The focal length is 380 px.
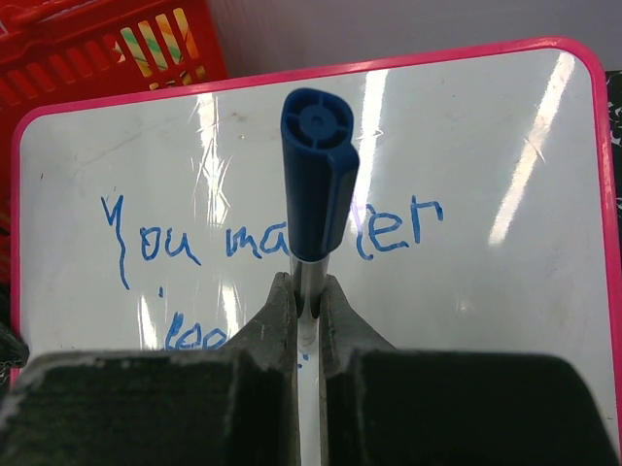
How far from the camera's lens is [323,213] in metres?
0.077

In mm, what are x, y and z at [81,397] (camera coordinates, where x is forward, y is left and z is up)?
(32, 20, -14)

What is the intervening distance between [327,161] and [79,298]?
234mm

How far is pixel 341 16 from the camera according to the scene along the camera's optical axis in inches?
20.23

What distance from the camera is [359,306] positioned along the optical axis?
0.198 meters

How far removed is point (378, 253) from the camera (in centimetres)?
19.7

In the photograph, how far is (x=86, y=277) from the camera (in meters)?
0.235

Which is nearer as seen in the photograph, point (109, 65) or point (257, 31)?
point (109, 65)

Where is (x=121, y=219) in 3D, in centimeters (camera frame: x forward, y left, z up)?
(23.3, 11.9, 1.1)

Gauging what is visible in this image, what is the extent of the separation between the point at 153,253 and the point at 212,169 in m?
0.062

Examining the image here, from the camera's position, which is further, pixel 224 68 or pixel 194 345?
pixel 224 68

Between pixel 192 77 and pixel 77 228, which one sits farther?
pixel 192 77

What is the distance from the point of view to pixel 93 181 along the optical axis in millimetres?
238

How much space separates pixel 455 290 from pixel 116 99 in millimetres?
231

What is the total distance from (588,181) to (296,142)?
0.579 ft

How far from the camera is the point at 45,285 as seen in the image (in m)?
0.242

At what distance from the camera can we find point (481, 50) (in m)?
0.193

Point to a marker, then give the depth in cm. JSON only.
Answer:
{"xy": [320, 175], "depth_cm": 6.6}
